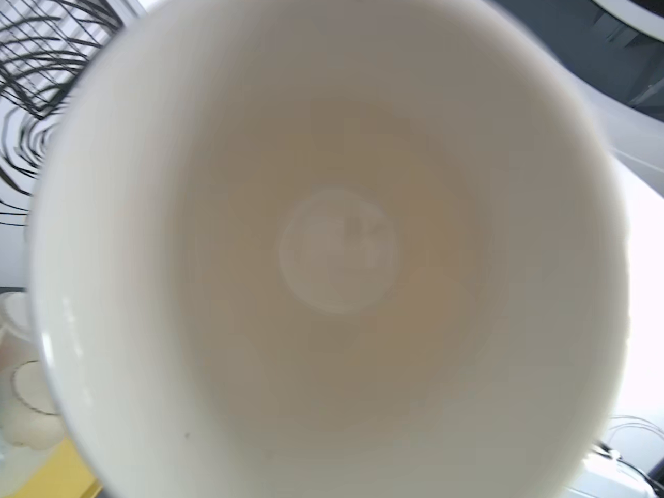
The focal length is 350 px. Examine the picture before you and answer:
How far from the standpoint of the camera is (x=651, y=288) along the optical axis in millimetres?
705

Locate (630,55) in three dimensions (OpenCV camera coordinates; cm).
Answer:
(157.3, -95.6, 202.5)

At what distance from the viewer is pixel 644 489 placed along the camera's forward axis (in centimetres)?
32.8

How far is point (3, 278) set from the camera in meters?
0.515

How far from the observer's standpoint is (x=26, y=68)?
0.378m

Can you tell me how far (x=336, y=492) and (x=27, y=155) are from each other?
574 millimetres

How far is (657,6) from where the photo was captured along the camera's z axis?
1701mm

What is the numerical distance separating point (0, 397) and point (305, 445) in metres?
0.367

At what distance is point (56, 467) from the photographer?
36.1 cm

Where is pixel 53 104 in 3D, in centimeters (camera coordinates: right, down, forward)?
(-35.7, -17.2, 42.7)

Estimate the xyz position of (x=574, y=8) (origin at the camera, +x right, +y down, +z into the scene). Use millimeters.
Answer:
(1255, -1169, 1981)

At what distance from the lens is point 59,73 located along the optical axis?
0.407m

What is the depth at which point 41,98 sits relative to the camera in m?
0.409

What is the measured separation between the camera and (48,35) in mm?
373

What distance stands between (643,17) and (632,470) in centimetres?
211.9
